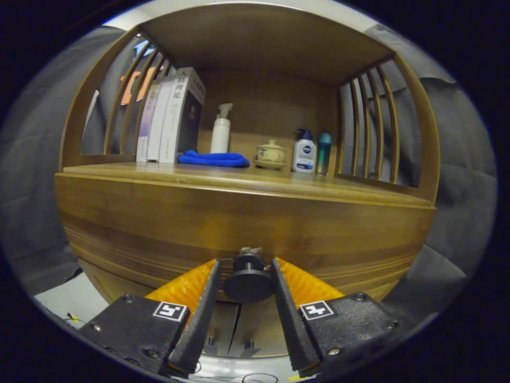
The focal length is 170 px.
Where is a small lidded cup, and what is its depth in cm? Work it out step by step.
Pixel: (271, 153)
Endpoints: (256, 152), (286, 155)
Size in pixels = √((286 - 256)² + (155 - 152)²) = 30 px
Physical size ≈ 7.1 cm
Distance from the camera = focal length · physical size / size in pixels = 170 · 7.1 / 30 = 40.2 cm
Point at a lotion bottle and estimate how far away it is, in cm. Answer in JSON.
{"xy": [305, 153], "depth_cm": 41.9}
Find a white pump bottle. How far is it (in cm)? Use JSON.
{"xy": [220, 130], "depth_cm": 40.0}
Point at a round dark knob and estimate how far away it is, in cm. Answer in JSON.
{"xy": [249, 281], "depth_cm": 10.5}
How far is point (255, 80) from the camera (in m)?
0.41
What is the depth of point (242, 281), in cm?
10.5
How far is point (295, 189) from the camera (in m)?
0.13
